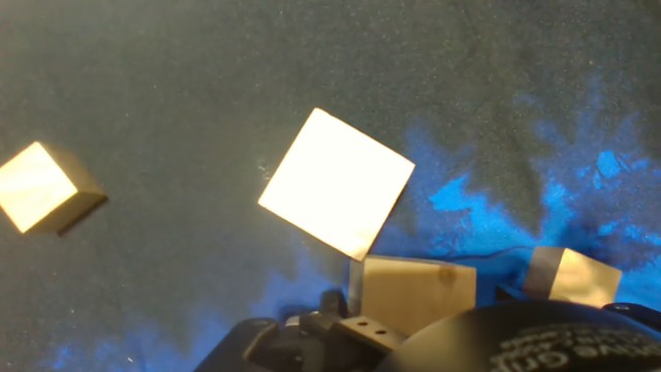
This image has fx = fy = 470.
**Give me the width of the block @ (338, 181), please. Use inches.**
2.0 in

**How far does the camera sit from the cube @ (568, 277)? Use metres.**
Looks like 0.220 m.

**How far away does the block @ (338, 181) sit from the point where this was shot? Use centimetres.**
About 19.7 cm.

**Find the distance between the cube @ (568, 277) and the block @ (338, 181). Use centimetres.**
11.9 cm or so.

